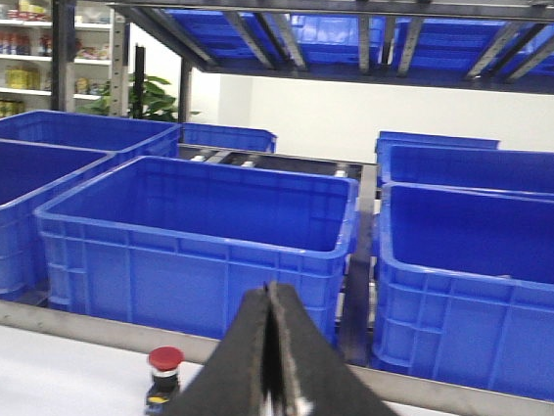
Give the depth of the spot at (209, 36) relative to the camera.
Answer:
210.8 cm from the camera.
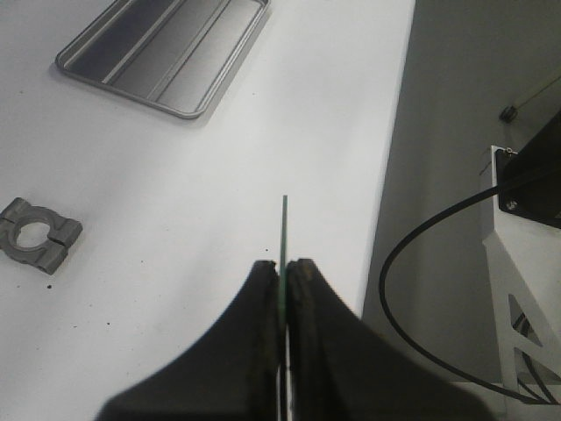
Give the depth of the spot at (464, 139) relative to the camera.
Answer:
139.5 cm from the camera.
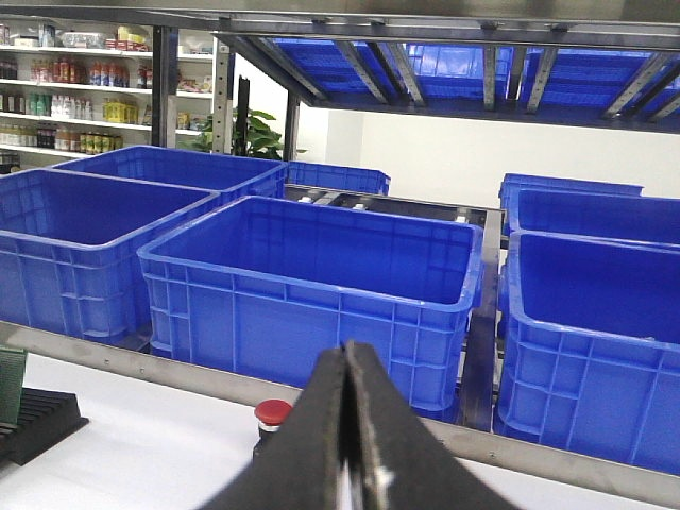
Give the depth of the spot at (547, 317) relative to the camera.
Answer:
85.7 cm from the camera.
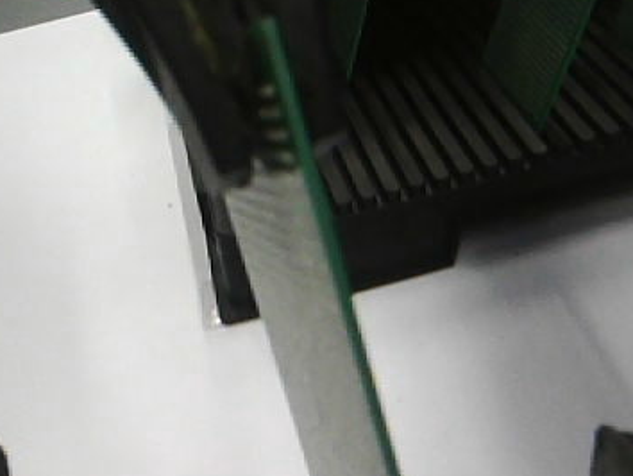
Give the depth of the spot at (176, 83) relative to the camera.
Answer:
10.8 cm from the camera.
